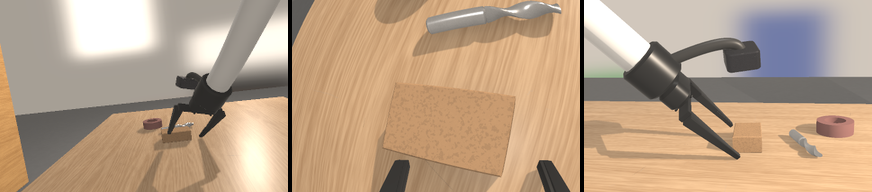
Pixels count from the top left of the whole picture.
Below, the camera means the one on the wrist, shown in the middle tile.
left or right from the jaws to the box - left
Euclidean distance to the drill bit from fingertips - 92 mm
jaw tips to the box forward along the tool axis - 8 mm
